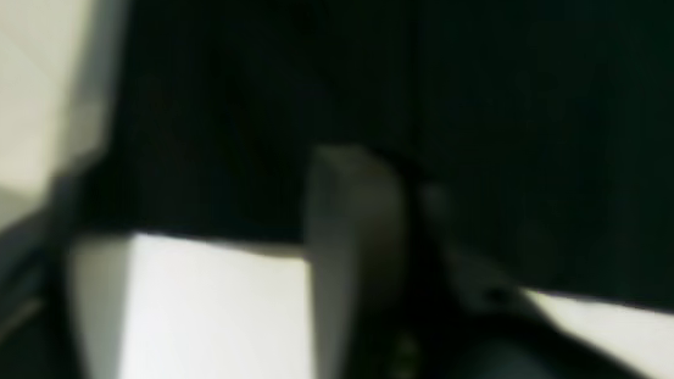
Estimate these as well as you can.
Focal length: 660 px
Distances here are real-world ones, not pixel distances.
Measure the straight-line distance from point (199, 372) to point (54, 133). I get 5.7 cm.
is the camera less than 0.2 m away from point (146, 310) yes
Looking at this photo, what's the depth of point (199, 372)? It's about 13.6 cm away.
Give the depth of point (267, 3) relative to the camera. 14.9 cm.
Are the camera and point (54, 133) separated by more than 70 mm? yes
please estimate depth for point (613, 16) I'd say 21.8 cm.
